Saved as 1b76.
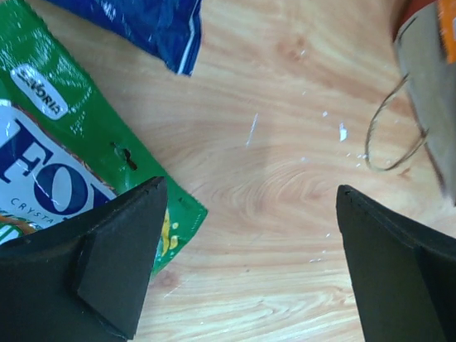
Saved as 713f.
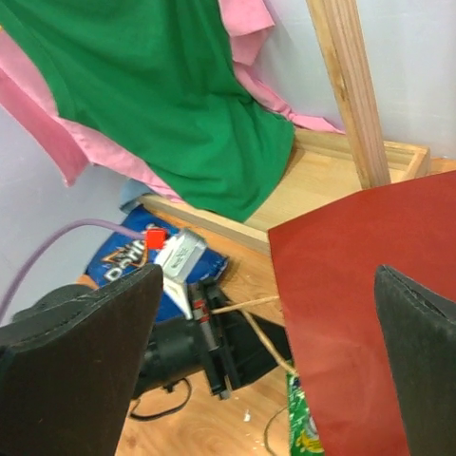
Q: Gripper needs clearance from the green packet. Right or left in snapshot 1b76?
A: Right.
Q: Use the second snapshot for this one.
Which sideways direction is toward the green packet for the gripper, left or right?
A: Right.
